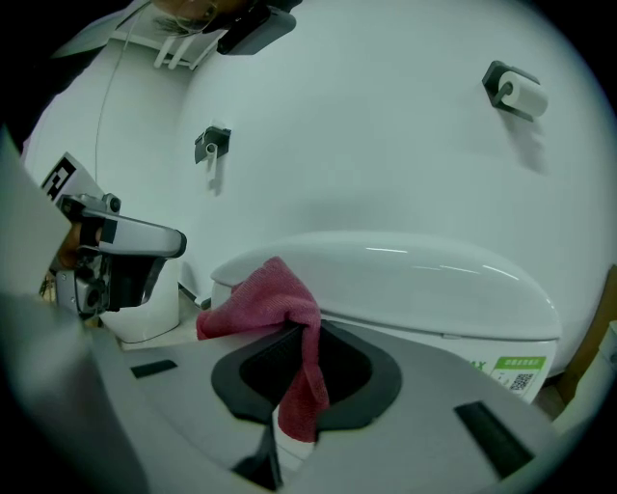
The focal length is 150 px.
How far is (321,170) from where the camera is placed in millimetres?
375

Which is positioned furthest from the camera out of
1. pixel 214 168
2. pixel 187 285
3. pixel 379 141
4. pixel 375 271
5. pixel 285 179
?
pixel 187 285

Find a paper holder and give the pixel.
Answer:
(516, 90)

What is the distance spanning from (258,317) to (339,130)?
454 mm

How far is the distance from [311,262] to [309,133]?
439 millimetres

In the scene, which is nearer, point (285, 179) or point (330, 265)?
point (330, 265)

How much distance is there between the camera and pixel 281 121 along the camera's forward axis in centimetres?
40.1

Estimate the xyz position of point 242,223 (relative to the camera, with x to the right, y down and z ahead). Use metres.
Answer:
(-0.277, -0.104, 0.560)

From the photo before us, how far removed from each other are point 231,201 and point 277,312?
62.3cm

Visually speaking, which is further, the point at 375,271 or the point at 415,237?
the point at 415,237

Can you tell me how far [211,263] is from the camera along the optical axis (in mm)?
754

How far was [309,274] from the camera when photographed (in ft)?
0.350

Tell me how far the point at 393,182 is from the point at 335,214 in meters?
0.167

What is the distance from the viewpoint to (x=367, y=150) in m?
0.311

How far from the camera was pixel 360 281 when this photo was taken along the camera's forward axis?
3.41 inches

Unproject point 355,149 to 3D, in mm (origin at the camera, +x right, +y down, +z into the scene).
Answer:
(115, -256, 323)

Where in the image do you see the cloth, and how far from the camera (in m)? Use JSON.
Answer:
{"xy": [275, 304], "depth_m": 0.102}

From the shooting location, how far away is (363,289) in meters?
0.086

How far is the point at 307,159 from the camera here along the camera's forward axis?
38.9 centimetres
